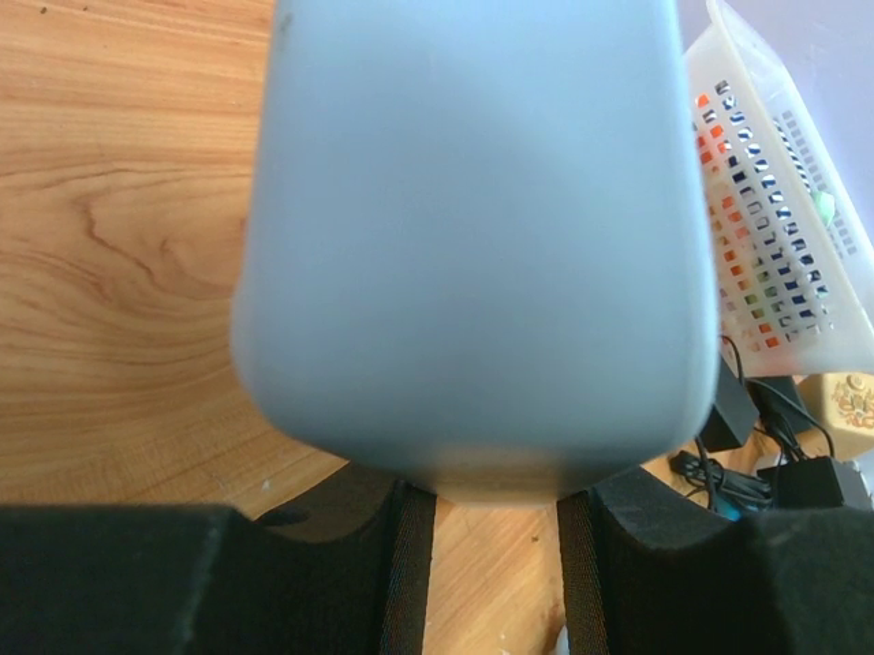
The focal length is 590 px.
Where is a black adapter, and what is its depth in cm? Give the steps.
Position in the image: (818, 483)
Endpoints: (769, 482), (863, 484)
Span in pixels = √((863 - 769)² + (484 - 482)²) = 94 px
True span ≈ 6.0 cm
Distance from the camera = focal length · true span / span in pixels = 590 · 6.0 / 94 = 37.7 cm
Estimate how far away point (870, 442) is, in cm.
45.1
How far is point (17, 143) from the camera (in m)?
0.133
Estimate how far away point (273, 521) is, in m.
0.072
